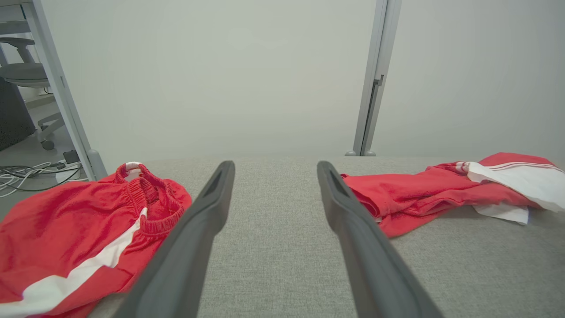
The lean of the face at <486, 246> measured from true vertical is 90 deg.
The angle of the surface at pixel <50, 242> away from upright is 66 deg.
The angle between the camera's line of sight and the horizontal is 30 deg.
